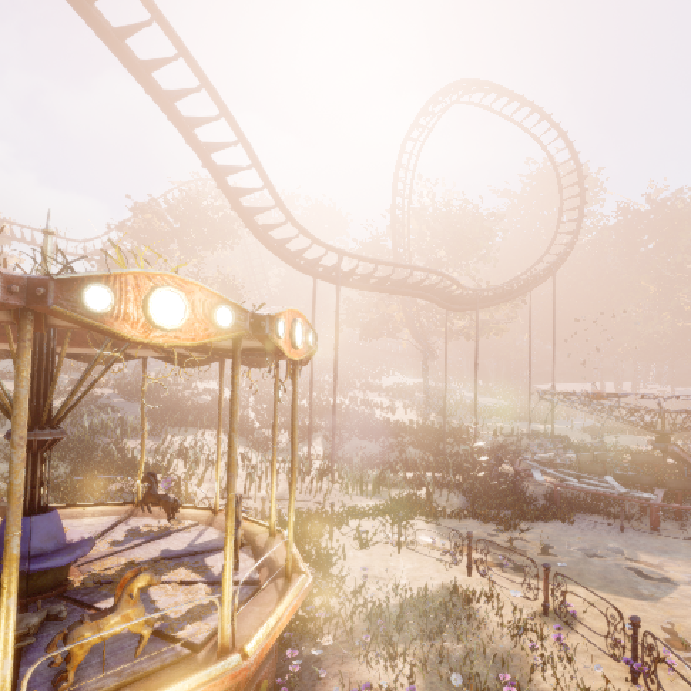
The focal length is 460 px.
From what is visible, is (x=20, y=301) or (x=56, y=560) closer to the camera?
(x=20, y=301)

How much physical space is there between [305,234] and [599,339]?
6405 cm

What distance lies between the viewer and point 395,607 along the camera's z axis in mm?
8839

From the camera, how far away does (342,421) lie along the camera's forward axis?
3486 centimetres

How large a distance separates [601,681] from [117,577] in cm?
724

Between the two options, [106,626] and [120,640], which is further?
[120,640]

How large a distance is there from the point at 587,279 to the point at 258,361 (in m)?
76.1

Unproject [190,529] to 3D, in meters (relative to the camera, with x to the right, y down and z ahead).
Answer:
(-3.05, 3.64, 8.93)

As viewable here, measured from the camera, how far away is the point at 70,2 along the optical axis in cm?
1109

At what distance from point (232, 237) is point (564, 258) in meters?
25.2

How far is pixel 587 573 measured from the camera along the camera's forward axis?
33.9 ft

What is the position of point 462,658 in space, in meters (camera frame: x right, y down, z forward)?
(1.83, 4.91, 6.88)

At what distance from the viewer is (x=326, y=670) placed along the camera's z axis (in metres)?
7.15

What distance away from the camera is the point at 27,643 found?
187 inches

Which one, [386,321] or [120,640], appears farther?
[386,321]

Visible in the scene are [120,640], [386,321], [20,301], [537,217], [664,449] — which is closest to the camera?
[20,301]

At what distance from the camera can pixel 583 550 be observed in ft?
38.9

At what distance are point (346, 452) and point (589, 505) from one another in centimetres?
1357

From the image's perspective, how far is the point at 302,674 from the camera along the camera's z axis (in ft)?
23.2

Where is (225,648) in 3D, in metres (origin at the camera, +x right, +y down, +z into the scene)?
(-1.25, 3.20, 4.70)

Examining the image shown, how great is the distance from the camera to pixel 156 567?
23.3 feet

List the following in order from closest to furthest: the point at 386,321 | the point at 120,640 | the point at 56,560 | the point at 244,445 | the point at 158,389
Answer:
the point at 120,640 < the point at 56,560 < the point at 244,445 < the point at 158,389 < the point at 386,321

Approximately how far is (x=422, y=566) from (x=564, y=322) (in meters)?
72.8
